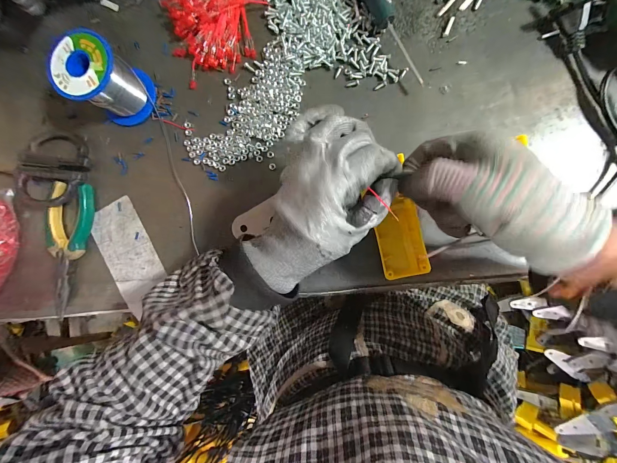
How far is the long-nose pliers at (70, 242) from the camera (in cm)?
30.2
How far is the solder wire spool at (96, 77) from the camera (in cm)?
27.3
